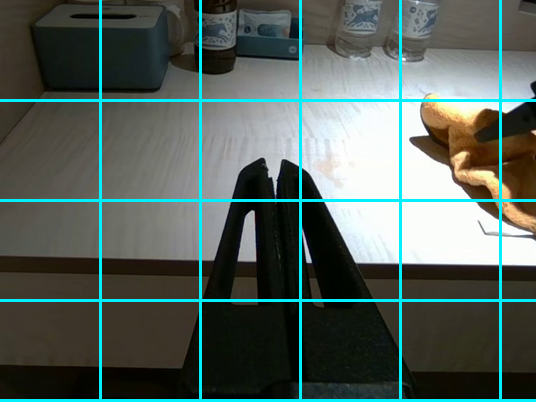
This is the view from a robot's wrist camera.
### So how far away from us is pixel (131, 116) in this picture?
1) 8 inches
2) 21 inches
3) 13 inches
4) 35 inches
2

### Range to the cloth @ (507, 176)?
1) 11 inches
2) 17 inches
2

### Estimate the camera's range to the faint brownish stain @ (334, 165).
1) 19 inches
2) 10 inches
1

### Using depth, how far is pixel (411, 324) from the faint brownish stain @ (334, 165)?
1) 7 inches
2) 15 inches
1

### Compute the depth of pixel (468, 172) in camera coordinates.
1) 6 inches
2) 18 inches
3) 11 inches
2

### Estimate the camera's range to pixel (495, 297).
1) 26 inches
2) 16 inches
2

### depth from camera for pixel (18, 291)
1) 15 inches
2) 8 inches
1

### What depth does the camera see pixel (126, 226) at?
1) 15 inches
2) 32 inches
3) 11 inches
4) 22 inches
1

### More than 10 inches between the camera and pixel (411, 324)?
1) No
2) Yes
2

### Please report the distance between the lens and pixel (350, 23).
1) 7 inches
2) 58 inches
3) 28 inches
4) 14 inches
3

